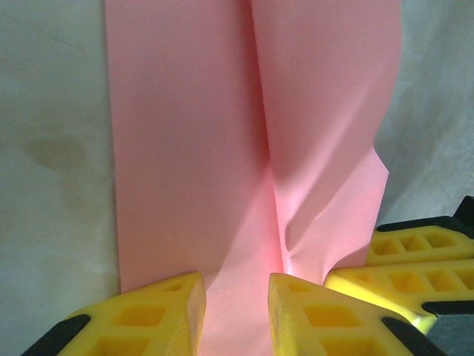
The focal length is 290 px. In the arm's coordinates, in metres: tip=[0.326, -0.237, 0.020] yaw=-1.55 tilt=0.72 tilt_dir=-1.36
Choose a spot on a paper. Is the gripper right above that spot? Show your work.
Paper: at (249, 105)
Where the gripper would land: (221, 276)
Offset right in the picture ≈ 0.009 m
Offset up in the picture ≈ 0.056 m
Picture right, in the arm's axes = (cos(yaw), sin(yaw)) = (cos(-1.55), sin(-1.55)) = (0.021, -1.000)
Picture up, in the arm's axes = (-sin(yaw), cos(yaw)) = (1.000, 0.021)
Move = offset right × picture right + offset up × picture up = 0.009 × (0.021, -1.000) + 0.056 × (1.000, 0.021) = (0.056, -0.008) m
New position = tip + move = (0.326, -0.237) + (0.056, -0.008) = (0.382, -0.245) m
Distance to move = √(0.056² + (-0.008)²) = 0.057 m
Lined up (within 0.02 m)? 0.057 ≥ 0.02, so no
